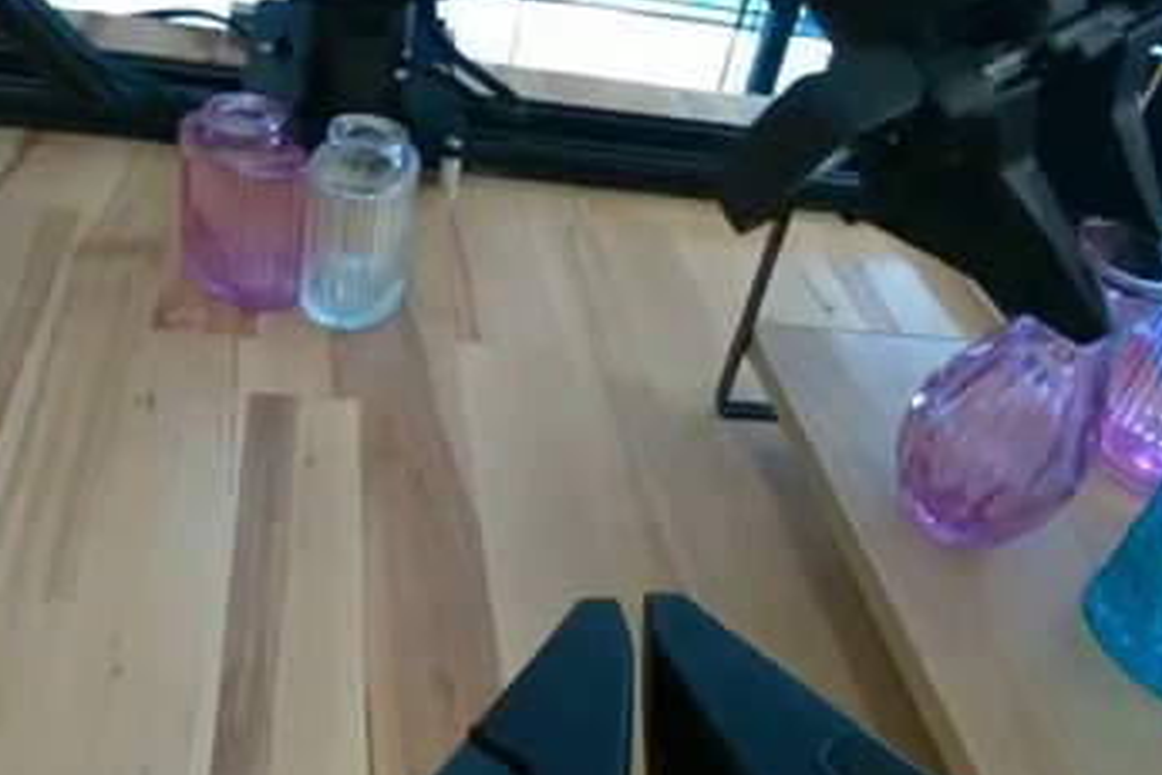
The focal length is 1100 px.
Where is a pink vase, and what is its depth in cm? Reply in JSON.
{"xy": [244, 156], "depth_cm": 45.7}
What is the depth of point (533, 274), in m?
0.563
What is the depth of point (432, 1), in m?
0.600
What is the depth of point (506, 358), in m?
0.499
